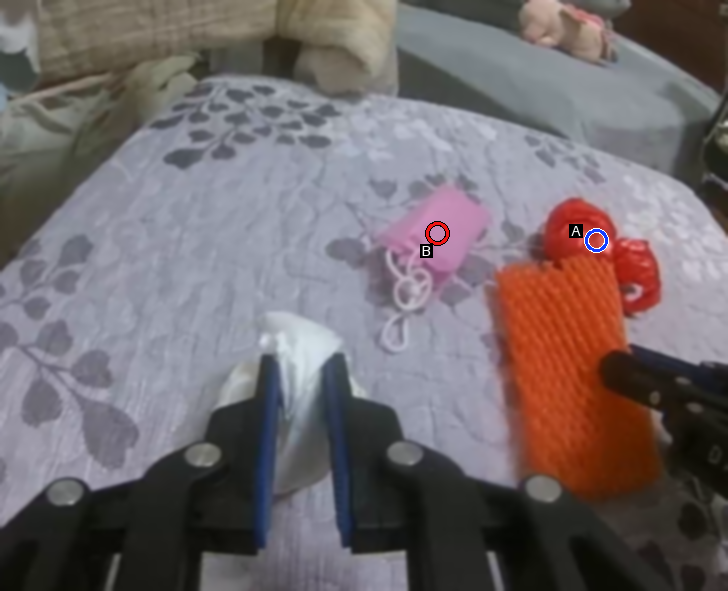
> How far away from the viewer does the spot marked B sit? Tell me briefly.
About 0.238 m.
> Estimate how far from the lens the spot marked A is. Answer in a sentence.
The spot marked A sits about 0.248 m away.
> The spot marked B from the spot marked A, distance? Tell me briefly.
Around 0.104 m.
